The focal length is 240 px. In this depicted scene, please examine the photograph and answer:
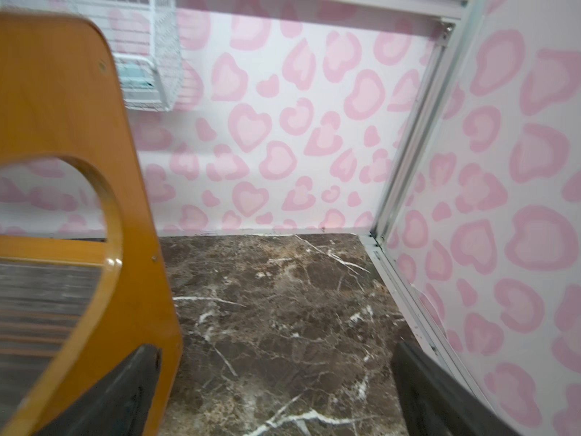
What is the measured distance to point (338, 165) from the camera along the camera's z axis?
48.8 centimetres

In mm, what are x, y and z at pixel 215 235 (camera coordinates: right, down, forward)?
(-150, 33, 471)

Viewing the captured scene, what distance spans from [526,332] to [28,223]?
31.43 inches

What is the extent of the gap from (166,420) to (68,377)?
0.178 m

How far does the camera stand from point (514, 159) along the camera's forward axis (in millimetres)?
329

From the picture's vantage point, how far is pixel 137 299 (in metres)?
0.176

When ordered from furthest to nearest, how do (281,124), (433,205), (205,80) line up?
(433,205)
(281,124)
(205,80)

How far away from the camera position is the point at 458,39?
0.383 meters

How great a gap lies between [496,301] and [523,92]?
24.8 centimetres

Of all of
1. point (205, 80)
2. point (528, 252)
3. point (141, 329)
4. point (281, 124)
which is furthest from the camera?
point (281, 124)

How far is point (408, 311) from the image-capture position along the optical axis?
1.336 feet

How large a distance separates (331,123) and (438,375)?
0.418 metres

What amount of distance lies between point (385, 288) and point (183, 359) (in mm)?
326

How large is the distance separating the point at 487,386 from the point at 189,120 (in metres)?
0.576

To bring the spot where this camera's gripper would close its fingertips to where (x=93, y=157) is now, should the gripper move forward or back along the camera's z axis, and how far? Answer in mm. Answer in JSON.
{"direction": "forward", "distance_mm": 26}

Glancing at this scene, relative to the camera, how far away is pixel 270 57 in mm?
370

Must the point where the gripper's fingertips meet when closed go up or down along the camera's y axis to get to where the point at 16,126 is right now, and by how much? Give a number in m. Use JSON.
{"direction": "up", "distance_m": 0.083}

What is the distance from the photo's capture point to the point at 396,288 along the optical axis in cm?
44.2

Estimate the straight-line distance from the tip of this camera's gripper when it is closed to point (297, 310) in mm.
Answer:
284

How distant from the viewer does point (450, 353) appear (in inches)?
15.61

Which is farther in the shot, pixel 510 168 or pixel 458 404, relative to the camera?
pixel 510 168

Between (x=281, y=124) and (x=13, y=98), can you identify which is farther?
(x=281, y=124)

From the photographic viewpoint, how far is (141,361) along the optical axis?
0.081m

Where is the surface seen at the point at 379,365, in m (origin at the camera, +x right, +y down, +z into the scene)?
(0.113, 0.176, 0.322)

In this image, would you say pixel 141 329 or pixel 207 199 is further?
pixel 207 199

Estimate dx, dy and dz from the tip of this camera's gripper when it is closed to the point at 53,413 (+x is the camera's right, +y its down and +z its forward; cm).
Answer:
(-10.4, 3.5, 1.1)

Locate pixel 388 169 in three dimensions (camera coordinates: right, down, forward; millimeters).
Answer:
(197, -91, 514)
